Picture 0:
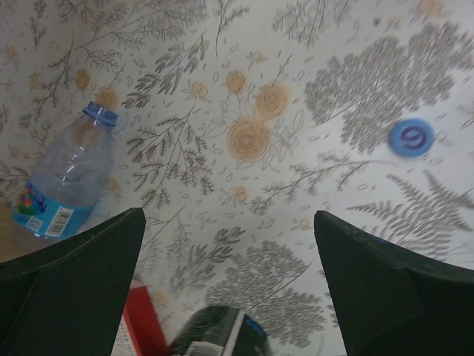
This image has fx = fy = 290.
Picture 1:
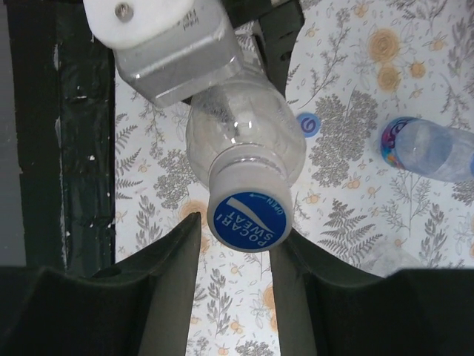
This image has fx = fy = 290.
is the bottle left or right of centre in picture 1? right
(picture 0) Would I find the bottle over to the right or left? left
